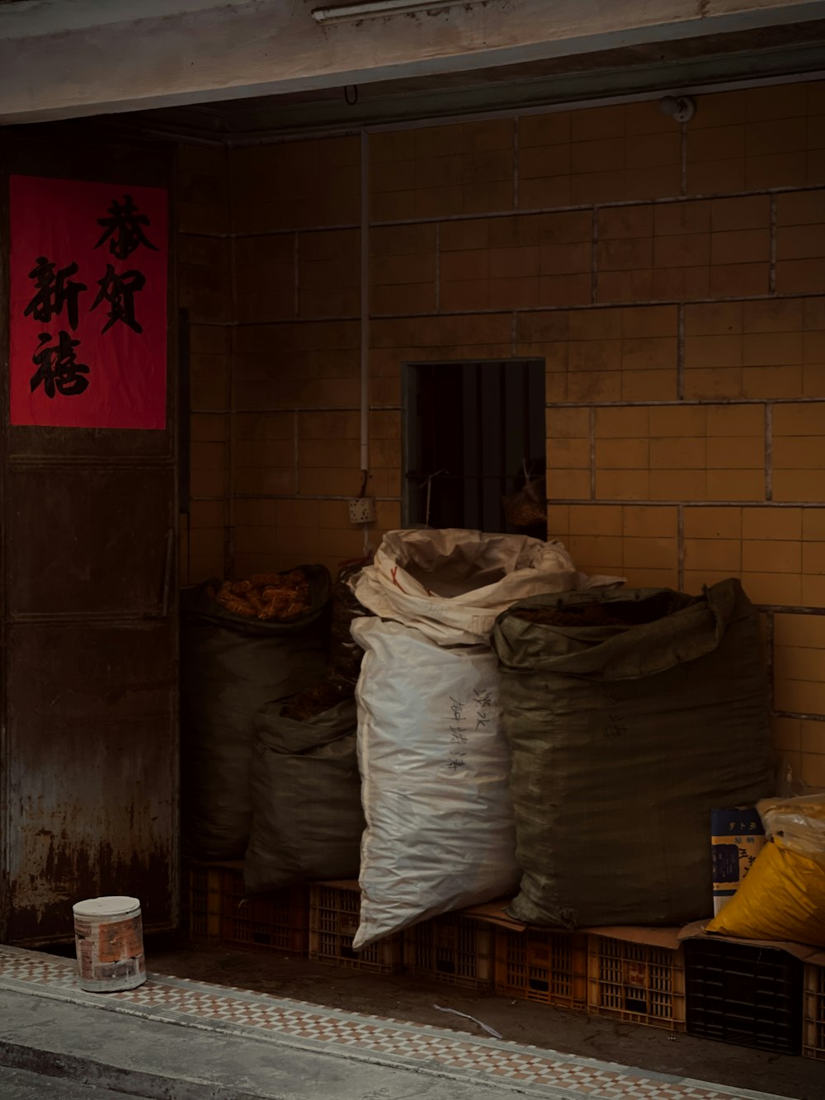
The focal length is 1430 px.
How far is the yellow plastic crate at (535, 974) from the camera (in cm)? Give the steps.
Endpoints: (494, 968), (586, 968)
Actual size ≈ 29.2 cm
Apparent size = 586 - 494 = 92 px
Distance = focal length · actual size / apparent size = 1430 · 29.2 / 92 = 453.9 cm
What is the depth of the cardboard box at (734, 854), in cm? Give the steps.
Endpoints: (714, 810), (717, 914)
Actual size ≈ 31.6 cm
Apparent size = √((717 - 714)² + (914 - 810)²) = 104 px
Distance = focal length · actual size / apparent size = 1430 · 31.6 / 104 = 434.5 cm
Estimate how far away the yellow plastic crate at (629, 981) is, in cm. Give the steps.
Endpoints: (586, 982), (684, 981)
Actual size ≈ 29.7 cm
Apparent size = √((684 - 586)² + (982 - 981)²) = 98 px
Distance = focal length · actual size / apparent size = 1430 · 29.7 / 98 = 433.4 cm
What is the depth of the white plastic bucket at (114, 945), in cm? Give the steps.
Endpoints: (109, 896), (109, 992)
Actual size ≈ 27.8 cm
Apparent size = 992 - 896 = 96 px
Distance = focal length · actual size / apparent size = 1430 · 27.8 / 96 = 414.1 cm
